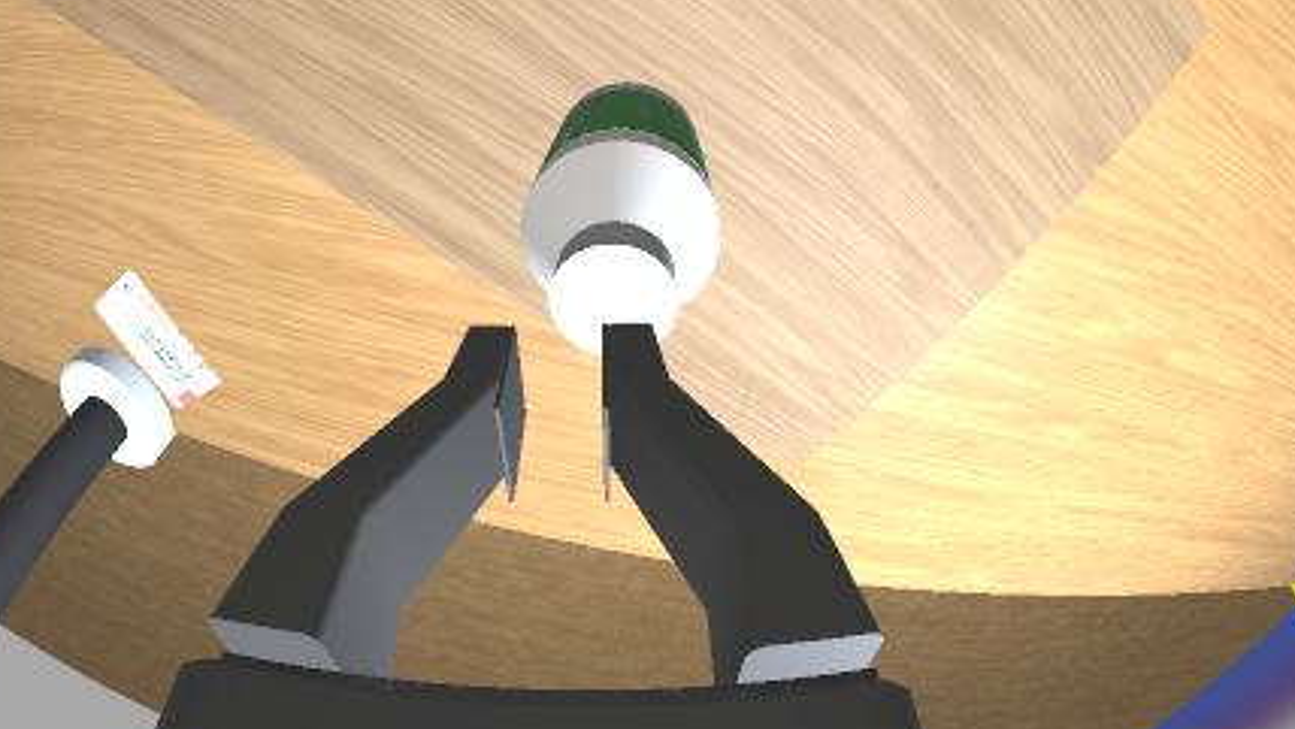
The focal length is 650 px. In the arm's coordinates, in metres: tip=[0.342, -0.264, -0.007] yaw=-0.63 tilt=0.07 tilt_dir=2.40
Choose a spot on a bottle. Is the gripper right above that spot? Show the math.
Bottle: at (621, 213)
Going straight down, the gripper lands at: (573, 313)
Offset right in the image ≈ 0.011 m
Offset up in the image ≈ 0.018 m
Image right, in the arm's axes = (cos(yaw), sin(yaw)) = (cos(-0.63), sin(-0.63)) = (0.808, -0.589)
Image up, in the arm's axes = (-sin(yaw), cos(yaw)) = (0.589, 0.808)
Move = offset right × image right + offset up × image up = 0.011 × (0.808, -0.589) + 0.018 × (0.589, 0.808) = (0.019, 0.008) m
New position = tip + move = (0.342, -0.264) + (0.019, 0.008) = (0.361, -0.256) m
Distance to move = √(0.019² + 0.008²) = 0.021 m
Lined up (within 0.02 m)? 0.021 ≥ 0.02, so no
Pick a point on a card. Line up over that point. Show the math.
Card: at (155, 340)
Going straight down, the gripper lands at: (573, 313)
Offset right in the image ≈ -0.268 m
Offset up in the image ≈ -0.095 m
Image right, in the arm's axes = (cos(yaw), sin(yaw)) = (cos(-0.63), sin(-0.63)) = (0.808, -0.589)
Image up, in the arm's axes = (-sin(yaw), cos(yaw)) = (0.589, 0.808)
Move = offset right × image right + offset up × image up = -0.268 × (0.808, -0.589) + (-0.095) × (0.589, 0.808) = (-0.272, 0.081) m
New position = tip + move = (0.342, -0.264) + (-0.272, 0.081) = (0.070, -0.183) m
Distance to move = √((-0.272)² + 0.081²) = 0.284 m
Already lined up (within 0.02 m)? 0.284 ≥ 0.02, so no
